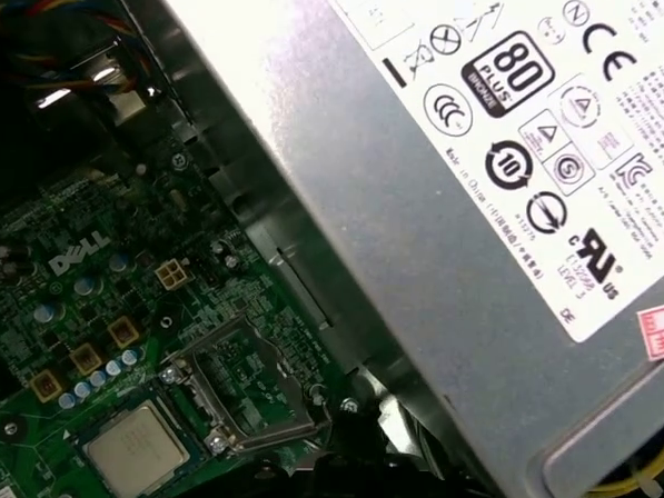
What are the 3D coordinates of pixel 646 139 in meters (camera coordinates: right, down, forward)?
(0.045, -0.016, 0.063)

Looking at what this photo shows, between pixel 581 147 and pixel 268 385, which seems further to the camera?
pixel 268 385

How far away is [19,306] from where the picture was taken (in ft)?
0.601

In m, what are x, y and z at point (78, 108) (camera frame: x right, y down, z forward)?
(-0.093, -0.051, 0.159)

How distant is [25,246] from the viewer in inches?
7.32

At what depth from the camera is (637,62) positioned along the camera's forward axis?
0.064 meters

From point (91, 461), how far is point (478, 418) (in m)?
0.180

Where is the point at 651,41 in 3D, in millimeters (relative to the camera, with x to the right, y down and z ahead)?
(46, -30, 64)

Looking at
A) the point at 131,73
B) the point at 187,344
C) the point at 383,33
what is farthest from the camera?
the point at 187,344

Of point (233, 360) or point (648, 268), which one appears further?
point (233, 360)

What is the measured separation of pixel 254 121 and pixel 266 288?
0.143 meters

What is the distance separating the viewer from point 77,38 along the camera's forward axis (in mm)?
146

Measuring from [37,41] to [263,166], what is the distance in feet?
0.385

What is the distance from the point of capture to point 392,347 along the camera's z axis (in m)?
0.064

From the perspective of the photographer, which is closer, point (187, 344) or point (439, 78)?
point (439, 78)

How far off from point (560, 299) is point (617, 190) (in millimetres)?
18

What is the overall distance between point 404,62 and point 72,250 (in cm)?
17.8

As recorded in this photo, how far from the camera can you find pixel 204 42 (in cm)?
5.8

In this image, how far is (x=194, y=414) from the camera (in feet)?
0.606

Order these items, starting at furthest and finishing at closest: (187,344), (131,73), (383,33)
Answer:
(187,344)
(131,73)
(383,33)

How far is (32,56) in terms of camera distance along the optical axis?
13.9 cm

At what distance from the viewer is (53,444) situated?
179 mm

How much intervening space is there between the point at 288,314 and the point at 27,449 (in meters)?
0.121
